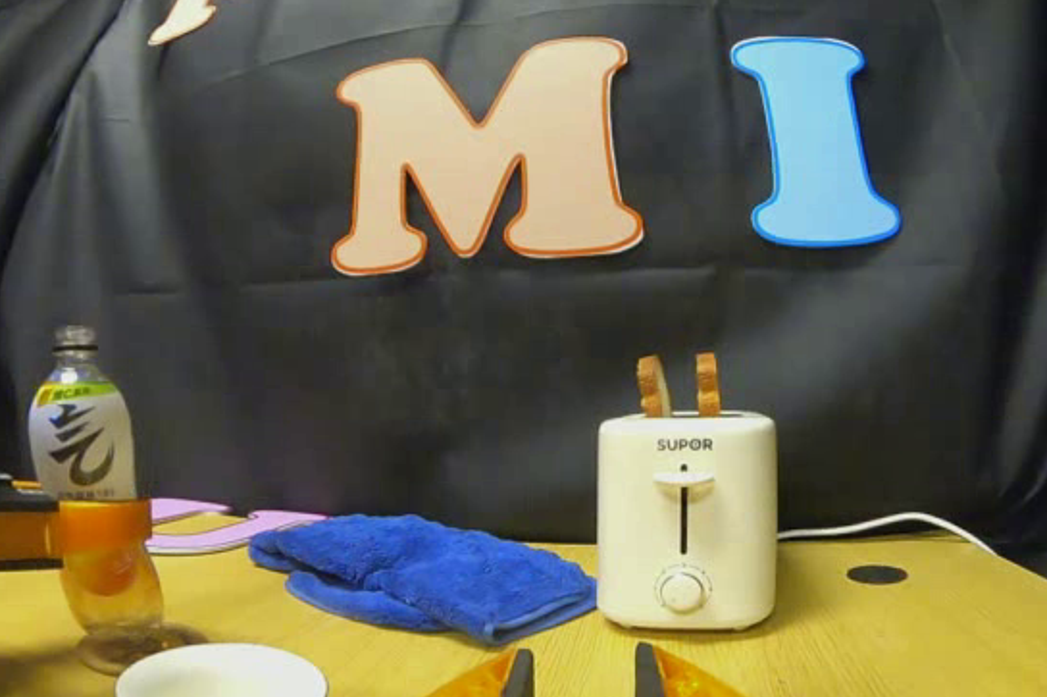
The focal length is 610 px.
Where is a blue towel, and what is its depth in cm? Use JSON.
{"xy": [407, 572], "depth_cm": 47.8}
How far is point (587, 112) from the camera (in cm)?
67.7
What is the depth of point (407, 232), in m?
0.72
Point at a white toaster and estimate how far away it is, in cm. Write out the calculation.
Location: (689, 466)
Endpoints: (597, 520), (776, 520)
Span in the image = 776 - 597 = 179 px
Actual span: about 12.8 cm
Depth = focal length * actual span / span in the image = 610 * 12.8 / 179 = 43.6 cm
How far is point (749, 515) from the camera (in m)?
0.40
